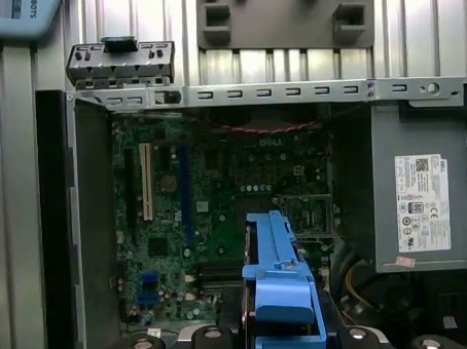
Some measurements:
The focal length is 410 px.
[request] Judging by the image, how wide do you think the white sticker seen at x=422, y=175 is?
[reply] 0.041 meters
[request] Before I go further, how long is the white sticker seen at x=422, y=175?
[reply] 0.077 meters
[request] Nearer to camera: the motherboard, or the white sticker seen at x=422, y=175?
[reply] The white sticker
